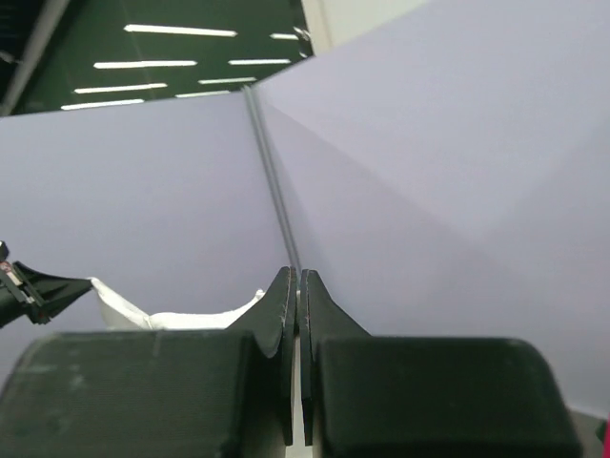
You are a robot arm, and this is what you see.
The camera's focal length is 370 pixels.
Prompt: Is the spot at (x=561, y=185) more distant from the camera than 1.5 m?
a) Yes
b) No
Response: b

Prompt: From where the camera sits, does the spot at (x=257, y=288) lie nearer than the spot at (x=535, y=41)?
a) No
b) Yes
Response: a

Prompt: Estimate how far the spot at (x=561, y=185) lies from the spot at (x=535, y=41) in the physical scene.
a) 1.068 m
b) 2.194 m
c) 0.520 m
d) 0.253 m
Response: d

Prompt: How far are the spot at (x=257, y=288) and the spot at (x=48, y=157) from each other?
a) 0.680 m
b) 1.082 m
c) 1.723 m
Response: a

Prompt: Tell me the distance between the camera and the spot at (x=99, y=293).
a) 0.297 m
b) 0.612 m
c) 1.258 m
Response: b

